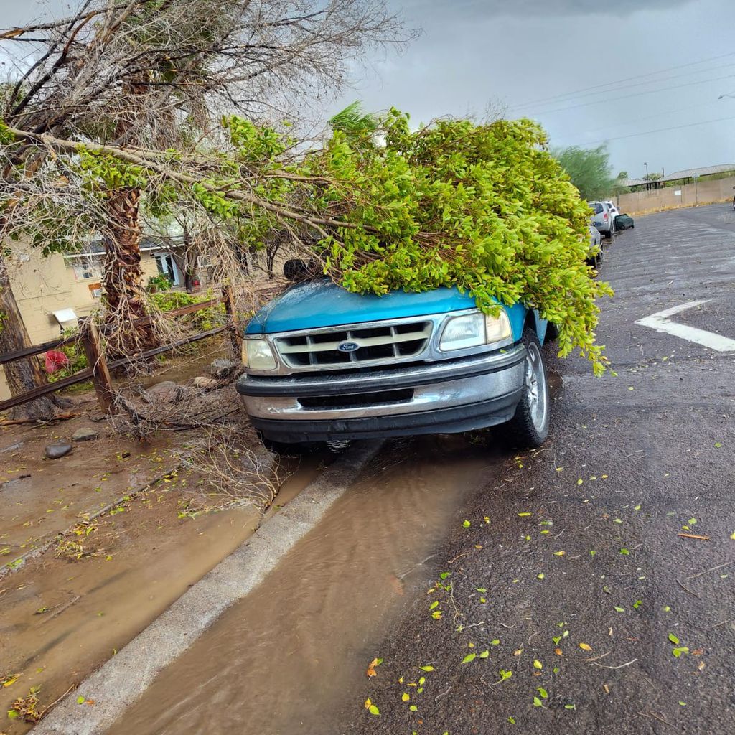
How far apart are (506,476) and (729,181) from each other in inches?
2609

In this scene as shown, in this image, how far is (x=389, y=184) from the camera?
13.0 feet

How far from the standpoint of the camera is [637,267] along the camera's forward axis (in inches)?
547

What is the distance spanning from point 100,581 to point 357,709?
1907 millimetres

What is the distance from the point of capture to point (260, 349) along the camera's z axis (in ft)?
13.3

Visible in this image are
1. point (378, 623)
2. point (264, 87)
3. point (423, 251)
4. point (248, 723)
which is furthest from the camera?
point (264, 87)

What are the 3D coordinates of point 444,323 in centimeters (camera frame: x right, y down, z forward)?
(48, -27, 360)

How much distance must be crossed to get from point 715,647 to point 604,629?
385mm

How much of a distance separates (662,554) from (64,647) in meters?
2.91

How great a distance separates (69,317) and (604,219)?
2104 centimetres

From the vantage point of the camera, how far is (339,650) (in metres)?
2.49

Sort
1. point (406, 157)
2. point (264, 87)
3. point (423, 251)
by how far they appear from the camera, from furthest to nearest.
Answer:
1. point (264, 87)
2. point (406, 157)
3. point (423, 251)

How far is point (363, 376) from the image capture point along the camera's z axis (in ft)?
12.1

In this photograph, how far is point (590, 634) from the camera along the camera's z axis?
2312mm

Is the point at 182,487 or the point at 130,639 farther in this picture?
the point at 182,487

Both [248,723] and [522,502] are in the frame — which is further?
[522,502]

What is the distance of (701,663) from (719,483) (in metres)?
1.48

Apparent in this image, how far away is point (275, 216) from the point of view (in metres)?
4.51

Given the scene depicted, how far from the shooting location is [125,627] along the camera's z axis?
292 cm

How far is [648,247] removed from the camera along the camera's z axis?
61.8 ft

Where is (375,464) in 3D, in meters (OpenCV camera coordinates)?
(0.06, 0.75, 4.46)

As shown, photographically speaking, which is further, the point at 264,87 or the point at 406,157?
the point at 264,87

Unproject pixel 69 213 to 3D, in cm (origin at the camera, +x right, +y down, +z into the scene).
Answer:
(-230, -119, 447)
